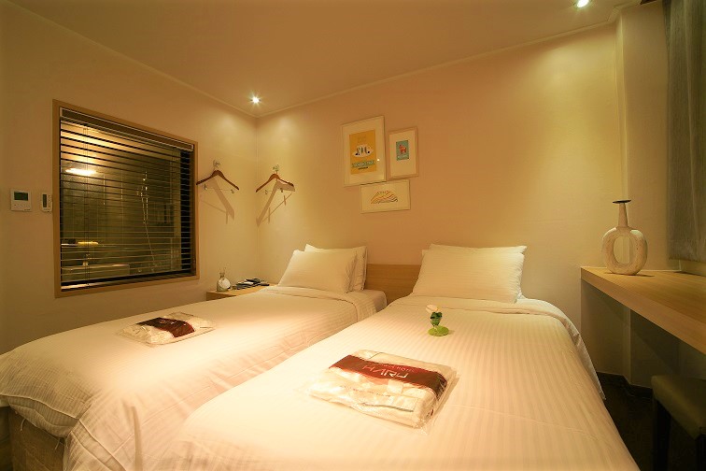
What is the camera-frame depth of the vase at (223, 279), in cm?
277.8
